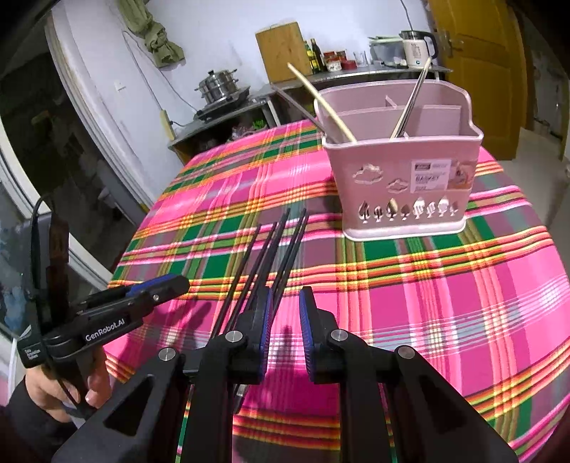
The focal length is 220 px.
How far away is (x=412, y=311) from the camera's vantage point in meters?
0.157

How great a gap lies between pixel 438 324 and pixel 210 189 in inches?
17.46

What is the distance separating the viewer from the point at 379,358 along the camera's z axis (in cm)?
6.8

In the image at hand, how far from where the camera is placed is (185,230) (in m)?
0.362

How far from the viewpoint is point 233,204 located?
35.7 centimetres

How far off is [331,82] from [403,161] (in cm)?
144.3

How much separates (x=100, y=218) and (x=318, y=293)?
3.601 metres

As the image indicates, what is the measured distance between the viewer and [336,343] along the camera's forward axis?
73mm

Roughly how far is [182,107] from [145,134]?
18.53 inches

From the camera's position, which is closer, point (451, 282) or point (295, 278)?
point (451, 282)

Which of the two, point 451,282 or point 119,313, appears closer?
point 119,313

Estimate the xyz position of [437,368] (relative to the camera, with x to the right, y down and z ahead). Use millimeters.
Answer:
(120, 101, 117)

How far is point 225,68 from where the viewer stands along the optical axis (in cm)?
123.4

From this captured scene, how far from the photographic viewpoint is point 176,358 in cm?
6.4

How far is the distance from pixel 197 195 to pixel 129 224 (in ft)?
8.329

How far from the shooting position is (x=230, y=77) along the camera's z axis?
1.099 metres

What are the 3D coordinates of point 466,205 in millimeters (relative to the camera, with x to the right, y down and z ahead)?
(184, -35, 162)

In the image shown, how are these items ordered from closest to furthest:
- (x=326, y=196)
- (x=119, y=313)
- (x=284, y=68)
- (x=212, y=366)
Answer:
(x=212, y=366) → (x=119, y=313) → (x=326, y=196) → (x=284, y=68)

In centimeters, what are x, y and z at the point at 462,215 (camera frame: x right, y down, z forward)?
(18.7, -2.5, 17.3)

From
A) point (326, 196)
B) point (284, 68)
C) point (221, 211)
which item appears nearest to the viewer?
point (326, 196)

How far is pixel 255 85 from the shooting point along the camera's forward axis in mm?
1341

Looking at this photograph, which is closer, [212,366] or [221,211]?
[212,366]

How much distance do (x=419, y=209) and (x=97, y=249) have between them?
3.488m
